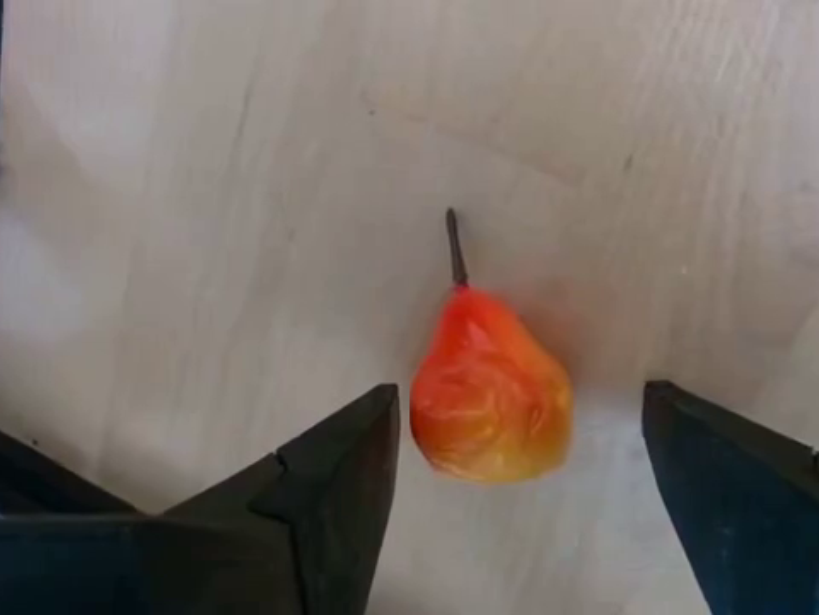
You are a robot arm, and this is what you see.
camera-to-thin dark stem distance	10.5cm.
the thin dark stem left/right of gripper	Left.
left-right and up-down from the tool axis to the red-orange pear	Left by 0.6cm, up by 0.9cm.
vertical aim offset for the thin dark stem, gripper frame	Up by 3.6cm.
